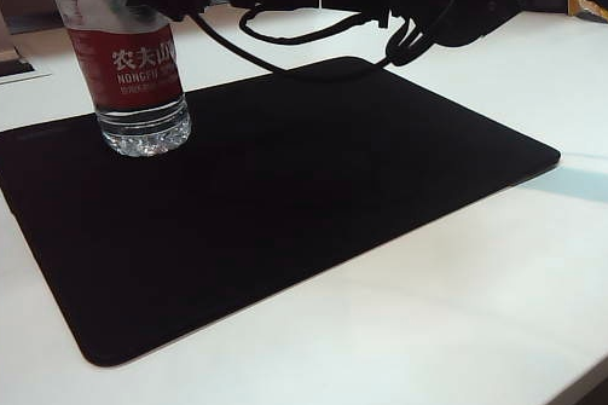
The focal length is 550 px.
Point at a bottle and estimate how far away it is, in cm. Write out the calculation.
Pixel: (122, 41)
Edges: (79, 63), (170, 31)
Size in pixels = sqrt((170 - 79)^2 + (63 - 31)^2) = 96 px
True size: about 6.1 cm
Depth = focal length * true size / size in pixels = 550 * 6.1 / 96 = 34.9 cm
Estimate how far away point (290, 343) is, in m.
0.270
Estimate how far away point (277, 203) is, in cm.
36.3
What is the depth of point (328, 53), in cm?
61.6
